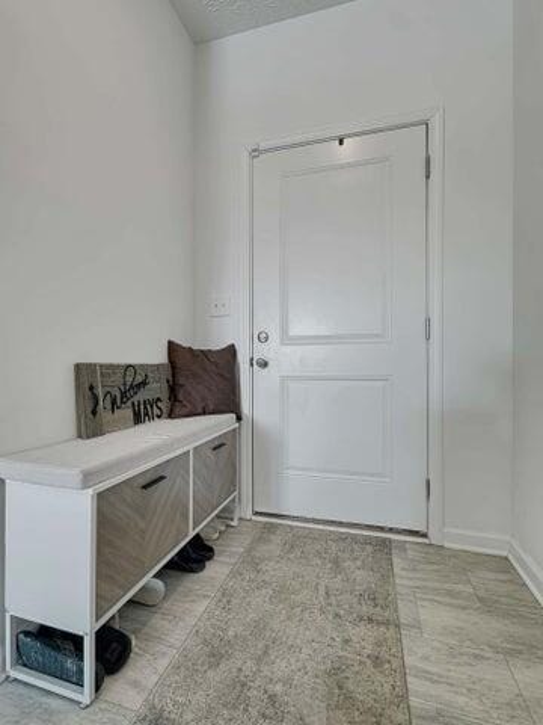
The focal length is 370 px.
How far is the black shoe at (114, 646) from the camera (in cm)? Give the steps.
Edges: (110, 624), (110, 676)
Physical size parallel to the image plane ≈ 15.0 cm
Apparent size = 676 − 624 = 52 px
Depth = focal length × physical size / apparent size = 370 × 15.0 / 52 = 106.7 cm
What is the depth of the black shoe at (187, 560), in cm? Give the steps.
Edges: (165, 569), (190, 544)
Physical size parallel to the image plane ≈ 14.9 cm
Apparent size = √((190 − 165)² + (569 − 544)²) = 35 px
Depth = focal length × physical size / apparent size = 370 × 14.9 / 35 = 157.5 cm
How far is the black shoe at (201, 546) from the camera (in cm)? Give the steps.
Edges: (191, 538), (212, 559)
Physical size parallel to the image plane ≈ 13.7 cm
Apparent size = √((212 − 191)² + (559 − 538)²) = 30 px
Depth = focal length × physical size / apparent size = 370 × 13.7 / 30 = 169.0 cm
